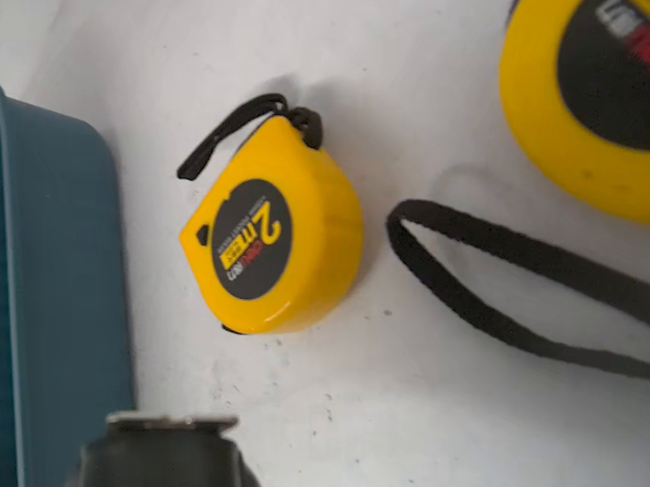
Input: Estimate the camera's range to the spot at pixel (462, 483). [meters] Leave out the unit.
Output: 0.143
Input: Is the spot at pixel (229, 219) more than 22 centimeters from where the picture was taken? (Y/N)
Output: N.
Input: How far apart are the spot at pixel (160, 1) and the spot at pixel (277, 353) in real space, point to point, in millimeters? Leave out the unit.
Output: 166
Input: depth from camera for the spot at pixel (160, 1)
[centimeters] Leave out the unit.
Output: 23.0
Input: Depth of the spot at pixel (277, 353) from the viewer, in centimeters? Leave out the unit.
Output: 18.0
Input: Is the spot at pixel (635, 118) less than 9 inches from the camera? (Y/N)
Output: Y.
